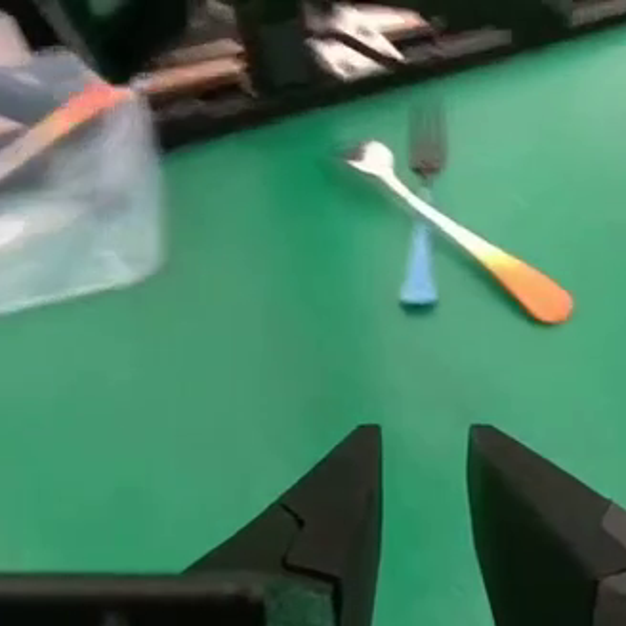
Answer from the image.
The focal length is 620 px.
Which vertical edge of the picture, left or right, is nearest to the blue fork at (x=415, y=268)?
=> right
Suppose the picture is rotated 180 degrees. Which side of the gripper would the orange fork at (x=483, y=250) then be on, left or right?
=> left
